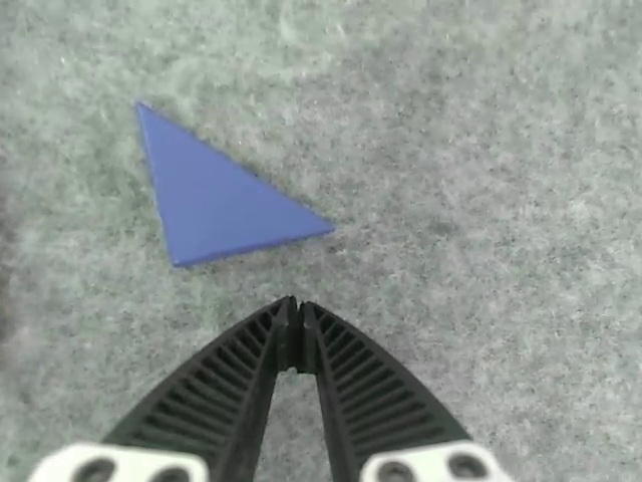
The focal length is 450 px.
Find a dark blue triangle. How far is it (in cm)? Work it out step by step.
Location: (216, 206)
Edges: (173, 264), (237, 163)
Span in the image = √((237 - 173)² + (264 - 163)²) = 120 px
Physical span ≈ 3.3 cm
Depth = focal length · physical span / span in the image = 450 · 3.3 / 120 = 12.4 cm
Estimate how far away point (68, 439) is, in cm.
12.5
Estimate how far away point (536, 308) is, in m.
0.15
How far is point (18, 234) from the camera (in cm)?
12.7
